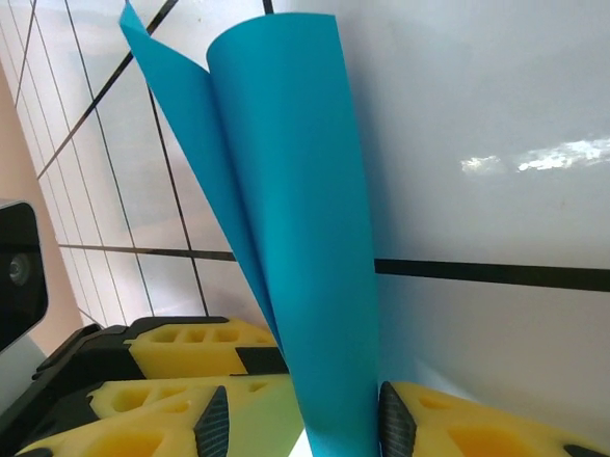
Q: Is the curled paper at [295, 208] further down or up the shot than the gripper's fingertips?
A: up
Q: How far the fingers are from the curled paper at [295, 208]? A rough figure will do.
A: 4 cm
